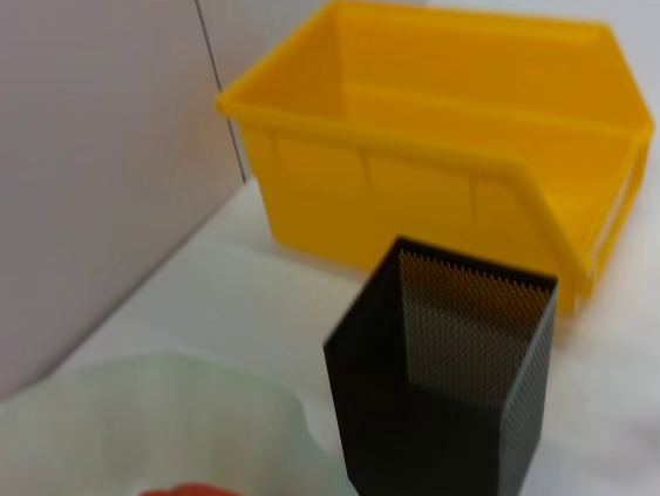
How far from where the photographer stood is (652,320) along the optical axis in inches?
16.02

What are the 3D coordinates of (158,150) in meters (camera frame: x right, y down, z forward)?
(-0.113, -0.064, 0.468)

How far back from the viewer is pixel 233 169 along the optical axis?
541 mm

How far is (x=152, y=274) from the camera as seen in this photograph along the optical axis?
0.491 meters

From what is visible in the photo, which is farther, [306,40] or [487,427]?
[306,40]

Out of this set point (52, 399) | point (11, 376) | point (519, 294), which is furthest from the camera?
point (11, 376)

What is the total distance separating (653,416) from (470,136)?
21.6 centimetres

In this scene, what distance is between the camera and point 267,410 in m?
0.339

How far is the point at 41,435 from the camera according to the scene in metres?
0.344

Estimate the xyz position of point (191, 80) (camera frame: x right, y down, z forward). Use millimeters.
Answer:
(-93, -113, 478)

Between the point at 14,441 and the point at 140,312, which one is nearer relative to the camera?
the point at 14,441

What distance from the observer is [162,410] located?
35.5 centimetres

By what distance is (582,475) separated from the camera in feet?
1.125

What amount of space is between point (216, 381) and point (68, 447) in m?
0.079

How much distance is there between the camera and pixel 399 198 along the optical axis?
1.299 ft

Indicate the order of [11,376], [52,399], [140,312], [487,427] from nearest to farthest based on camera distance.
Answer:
[487,427] < [52,399] < [11,376] < [140,312]

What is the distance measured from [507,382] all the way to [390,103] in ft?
0.780

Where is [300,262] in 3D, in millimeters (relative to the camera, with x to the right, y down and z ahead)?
(-20, 10, 480)

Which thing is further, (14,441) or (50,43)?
(50,43)

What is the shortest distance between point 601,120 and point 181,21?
10.62 inches

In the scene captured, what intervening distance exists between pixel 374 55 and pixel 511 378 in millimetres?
254

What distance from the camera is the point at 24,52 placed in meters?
0.368

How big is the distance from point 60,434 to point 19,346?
8.7 cm
